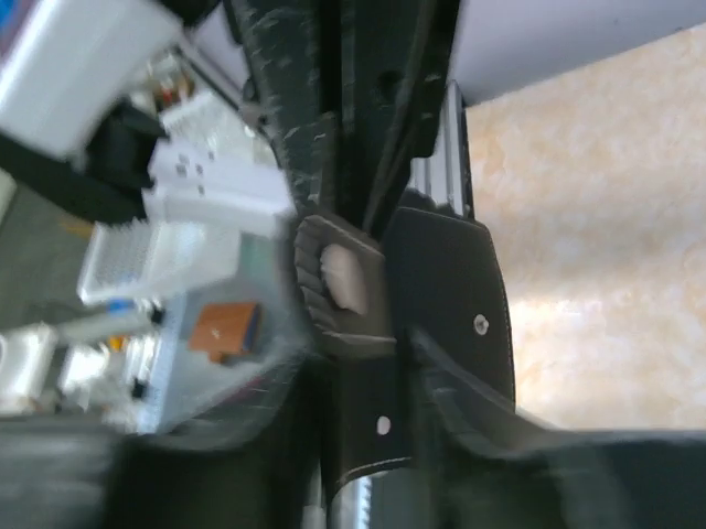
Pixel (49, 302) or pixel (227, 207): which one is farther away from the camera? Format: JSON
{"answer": "pixel (49, 302)"}
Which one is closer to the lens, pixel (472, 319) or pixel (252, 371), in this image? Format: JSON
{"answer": "pixel (472, 319)"}
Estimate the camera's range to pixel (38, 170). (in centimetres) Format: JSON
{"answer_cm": 36}
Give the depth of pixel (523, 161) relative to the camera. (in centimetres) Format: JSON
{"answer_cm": 56}
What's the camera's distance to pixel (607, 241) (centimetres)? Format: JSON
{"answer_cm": 47}
